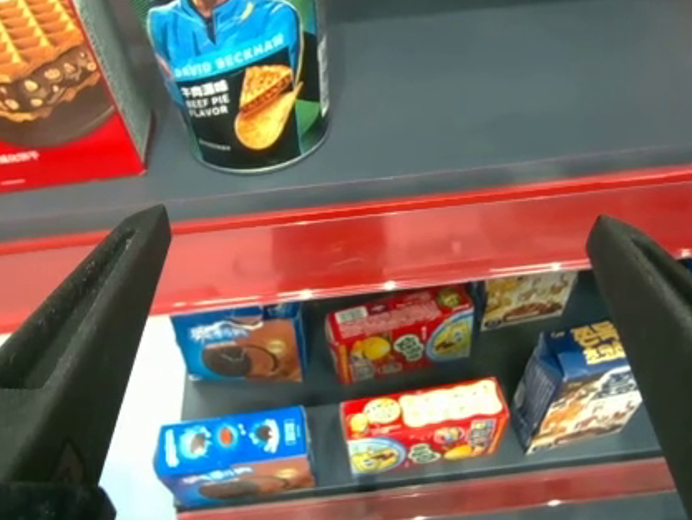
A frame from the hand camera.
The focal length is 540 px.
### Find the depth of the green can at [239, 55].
19.7 cm

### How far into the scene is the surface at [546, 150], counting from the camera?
23.0 cm

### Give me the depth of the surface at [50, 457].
7.5 cm

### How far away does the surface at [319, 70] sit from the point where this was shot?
21.9 cm

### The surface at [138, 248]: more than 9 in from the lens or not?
No

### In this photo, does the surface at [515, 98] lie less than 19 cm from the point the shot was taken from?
No

